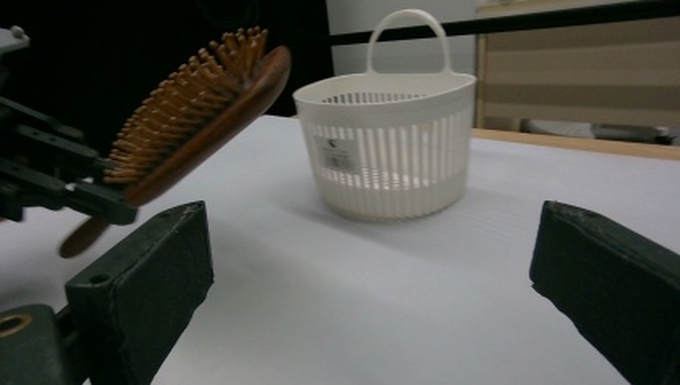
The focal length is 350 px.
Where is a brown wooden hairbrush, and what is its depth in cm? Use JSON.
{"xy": [223, 89], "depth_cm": 18.1}
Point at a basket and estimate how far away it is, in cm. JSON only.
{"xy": [385, 122], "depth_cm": 24.8}
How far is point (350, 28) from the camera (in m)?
1.629
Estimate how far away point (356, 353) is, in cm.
18.1
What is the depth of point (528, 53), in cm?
124.6
